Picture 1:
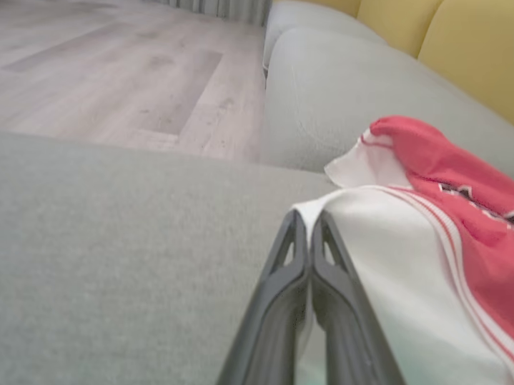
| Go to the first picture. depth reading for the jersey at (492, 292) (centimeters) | 14 |
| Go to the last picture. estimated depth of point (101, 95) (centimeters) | 135 |
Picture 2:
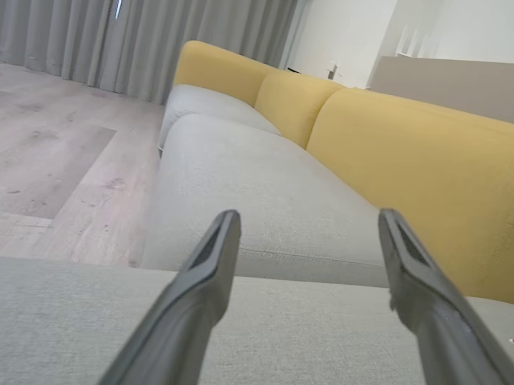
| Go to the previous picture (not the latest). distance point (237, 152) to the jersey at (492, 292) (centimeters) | 102 |
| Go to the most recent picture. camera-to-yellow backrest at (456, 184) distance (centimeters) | 75 |
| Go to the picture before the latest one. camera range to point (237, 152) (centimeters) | 113 |
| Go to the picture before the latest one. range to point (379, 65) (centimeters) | 87 |
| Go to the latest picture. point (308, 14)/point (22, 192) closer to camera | point (22, 192) |
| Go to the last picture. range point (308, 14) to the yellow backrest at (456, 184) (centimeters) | 273 |
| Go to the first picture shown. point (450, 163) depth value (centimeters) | 27 |
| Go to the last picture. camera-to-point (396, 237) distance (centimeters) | 9 |
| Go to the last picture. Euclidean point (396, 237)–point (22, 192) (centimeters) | 135 |
